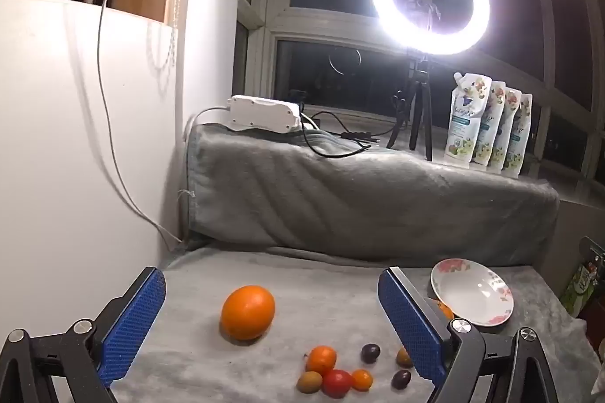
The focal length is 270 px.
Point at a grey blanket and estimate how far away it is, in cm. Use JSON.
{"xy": [197, 398], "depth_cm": 21.8}
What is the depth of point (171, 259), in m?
0.437
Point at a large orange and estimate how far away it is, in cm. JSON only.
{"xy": [247, 313], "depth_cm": 29.5}
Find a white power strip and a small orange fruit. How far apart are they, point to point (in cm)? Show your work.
White power strip: pixel (263, 113), depth ≈ 44.7 cm
Small orange fruit: pixel (361, 379), depth ≈ 23.8 cm
Difference across the image ≈ 36.3 cm
Depth difference = 44.7 - 23.8 = 20.9 cm
Straight-line distance = sqrt(difference across the image^2 + depth difference^2) = sqrt(36.3^2 + 20.9^2) = 41.9 cm
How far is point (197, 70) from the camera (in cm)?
45.8
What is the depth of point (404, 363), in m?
0.260
